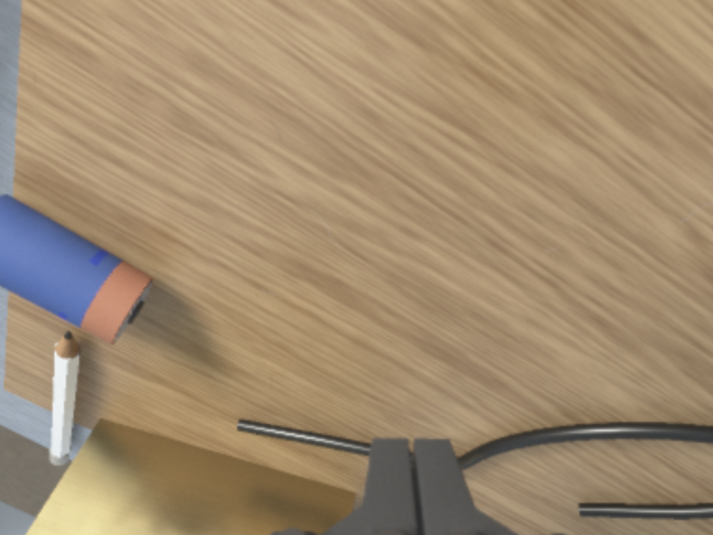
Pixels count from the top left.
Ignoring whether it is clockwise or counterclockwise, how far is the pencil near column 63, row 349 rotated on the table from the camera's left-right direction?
64 deg
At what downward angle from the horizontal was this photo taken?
46 deg
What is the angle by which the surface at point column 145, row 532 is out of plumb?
0 deg
